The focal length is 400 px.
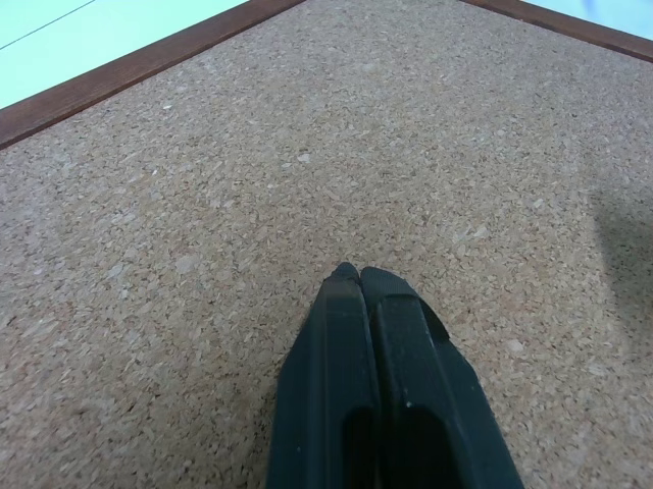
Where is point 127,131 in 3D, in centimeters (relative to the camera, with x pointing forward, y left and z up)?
(14.0, 7.1, 4.1)

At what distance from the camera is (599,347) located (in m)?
0.10

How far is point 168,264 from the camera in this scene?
0.11 metres

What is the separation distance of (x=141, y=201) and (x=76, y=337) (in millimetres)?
45

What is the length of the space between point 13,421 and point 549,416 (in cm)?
11.6

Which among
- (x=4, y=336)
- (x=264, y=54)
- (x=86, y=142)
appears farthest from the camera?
(x=264, y=54)

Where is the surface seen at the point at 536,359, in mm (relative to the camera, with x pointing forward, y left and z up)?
(98, -51, -28)

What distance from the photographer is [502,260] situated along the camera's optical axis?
0.12m

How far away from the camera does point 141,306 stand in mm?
101

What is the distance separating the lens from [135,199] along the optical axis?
0.12 meters

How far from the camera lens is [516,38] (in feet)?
0.65

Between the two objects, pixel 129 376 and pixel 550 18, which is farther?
pixel 550 18

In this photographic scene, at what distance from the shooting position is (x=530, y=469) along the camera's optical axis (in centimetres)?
8.3

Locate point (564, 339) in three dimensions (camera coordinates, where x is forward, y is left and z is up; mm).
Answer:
(101, -60, -24)

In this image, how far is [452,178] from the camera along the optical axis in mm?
134

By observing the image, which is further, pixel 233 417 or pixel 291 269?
pixel 291 269

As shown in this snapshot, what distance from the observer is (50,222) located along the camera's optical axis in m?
0.12

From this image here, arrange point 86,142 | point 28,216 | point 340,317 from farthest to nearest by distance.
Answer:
point 86,142 → point 28,216 → point 340,317

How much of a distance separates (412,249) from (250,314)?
49 mm

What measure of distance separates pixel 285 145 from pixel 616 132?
0.420 ft

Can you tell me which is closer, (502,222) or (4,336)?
(4,336)

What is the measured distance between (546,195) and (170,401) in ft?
0.41

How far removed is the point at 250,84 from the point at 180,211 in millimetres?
71
